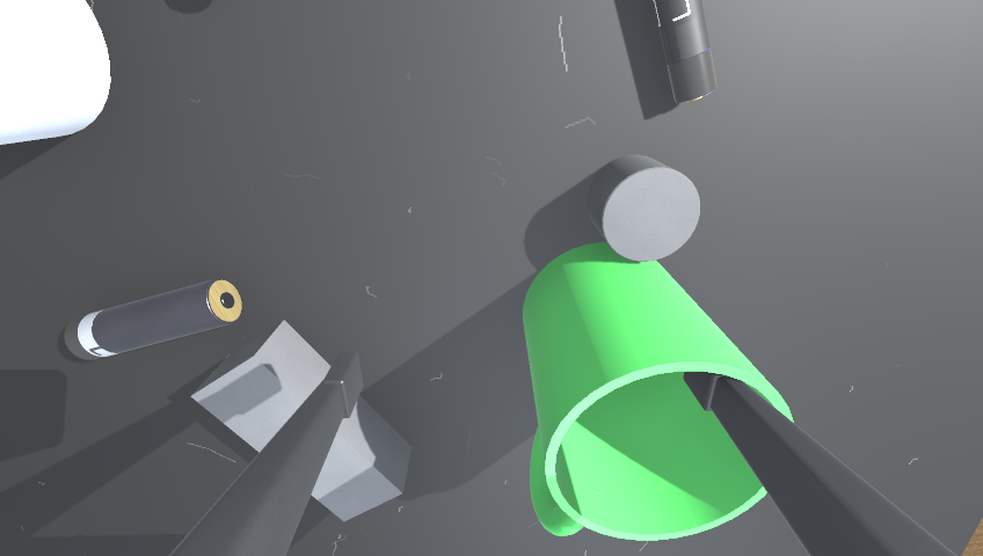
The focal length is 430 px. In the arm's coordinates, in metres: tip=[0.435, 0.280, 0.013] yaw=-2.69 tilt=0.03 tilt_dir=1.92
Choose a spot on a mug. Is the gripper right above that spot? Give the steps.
Mug: pixel (642, 426)
Spot straight below the gripper: (511, 272)
Error right in the picture ≈ 0.053 m
Error up in the picture ≈ -0.053 m
Picture right, in the arm's axes = (cos(yaw), sin(yaw)) = (cos(-2.69), sin(-2.69)) = (-0.900, -0.436)
Picture up, in the arm's axes = (-sin(yaw), cos(yaw)) = (0.436, -0.900)
Move = error right × picture right + error up × picture up = 0.053 × (-0.900, -0.436) + (-0.053) × (0.436, -0.900) = (-0.071, 0.025) m
Goal = tip + move = (0.435, 0.280) + (-0.071, 0.025) = (0.364, 0.305) m
Distance to move = √((-0.071)² + 0.025²) = 0.075 m
Lined up (within 0.02 m)? 0.075 ≥ 0.02, so no
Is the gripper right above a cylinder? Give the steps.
Cylinder: pixel (642, 207)
Spot straight below the gripper: (511, 272)
Error right in the picture ≈ 0.046 m
Error up in the picture ≈ 0.038 m
Picture right, in the arm's axes = (cos(yaw), sin(yaw)) = (cos(-2.69), sin(-2.69)) = (-0.900, -0.436)
Picture up, in the arm's axes = (-sin(yaw), cos(yaw)) = (0.436, -0.900)
Move = error right × picture right + error up × picture up = 0.046 × (-0.900, -0.436) + 0.038 × (0.436, -0.900) = (-0.025, -0.054) m
Goal = tip + move = (0.435, 0.280) + (-0.025, -0.054) = (0.410, 0.226) m
Distance to move = √((-0.025)² + (-0.054)²) = 0.060 m
Lined up (within 0.02 m)? 0.060 ≥ 0.02, so no
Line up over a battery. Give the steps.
Battery: pixel (686, 48)
Spot straight below the gripper: (511, 272)
Error right in the picture ≈ 0.059 m
Error up in the picture ≈ 0.089 m
Picture right, in the arm's axes = (cos(yaw), sin(yaw)) = (cos(-2.69), sin(-2.69)) = (-0.900, -0.436)
Picture up, in the arm's axes = (-sin(yaw), cos(yaw)) = (0.436, -0.900)
Move = error right × picture right + error up × picture up = 0.059 × (-0.900, -0.436) + 0.089 × (0.436, -0.900) = (-0.014, -0.106) m
Goal = tip + move = (0.435, 0.280) + (-0.014, -0.106) = (0.421, 0.174) m
Distance to move = √((-0.014)² + (-0.106)²) = 0.107 m
Lined up before the move (within 0.02 m)? 0.107 ≥ 0.02, so no
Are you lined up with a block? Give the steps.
Block: pixel (275, 394)
Spot straight below the gripper: (511, 272)
Error right in the picture ≈ -0.105 m
Error up in the picture ≈ -0.042 m
Picture right, in the arm's axes = (cos(yaw), sin(yaw)) = (cos(-2.69), sin(-2.69)) = (-0.900, -0.436)
Picture up, in the arm's axes = (-sin(yaw), cos(yaw)) = (0.436, -0.900)
Move = error right × picture right + error up × picture up = -0.105 × (-0.900, -0.436) + (-0.042) × (0.436, -0.900) = (0.076, 0.084) m
Goal = tip + move = (0.435, 0.280) + (0.076, 0.084) = (0.511, 0.364) m
Distance to move = √(0.076² + 0.084²) = 0.113 m
Lined up (within 0.02 m)? 0.113 ≥ 0.02, so no
